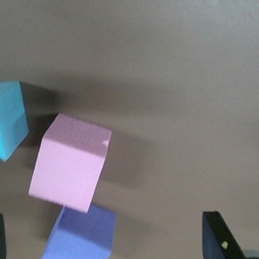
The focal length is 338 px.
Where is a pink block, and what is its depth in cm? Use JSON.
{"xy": [69, 161], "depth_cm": 30.4}
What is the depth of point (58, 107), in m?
0.353
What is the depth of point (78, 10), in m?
0.320
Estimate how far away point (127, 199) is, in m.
0.380
